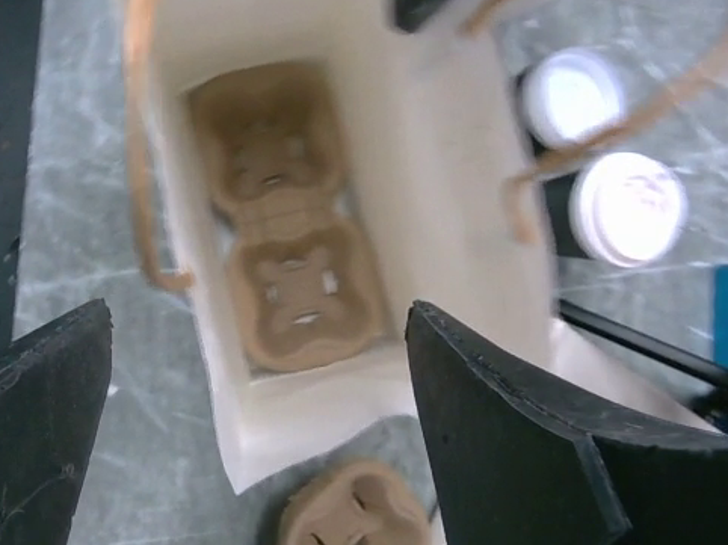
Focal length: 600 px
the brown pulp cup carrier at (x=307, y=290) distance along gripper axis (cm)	16.0
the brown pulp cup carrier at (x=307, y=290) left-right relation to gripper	right
